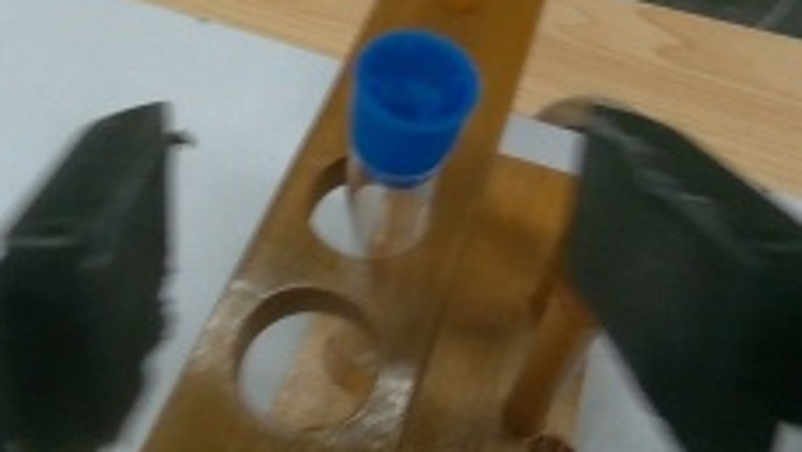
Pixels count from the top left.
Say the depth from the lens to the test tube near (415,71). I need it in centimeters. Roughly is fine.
Around 10 centimeters.
